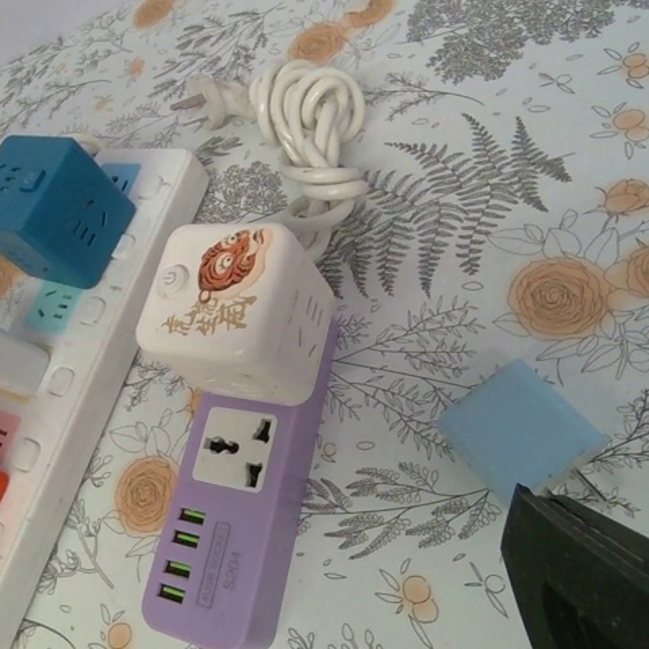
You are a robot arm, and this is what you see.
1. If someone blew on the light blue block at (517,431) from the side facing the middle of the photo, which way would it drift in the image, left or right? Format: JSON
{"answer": "right"}
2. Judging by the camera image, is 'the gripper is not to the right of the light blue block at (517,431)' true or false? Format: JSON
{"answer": "true"}
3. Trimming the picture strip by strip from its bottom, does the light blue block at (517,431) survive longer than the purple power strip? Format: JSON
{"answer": "yes"}
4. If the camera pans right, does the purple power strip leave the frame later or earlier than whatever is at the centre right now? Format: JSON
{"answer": "earlier"}
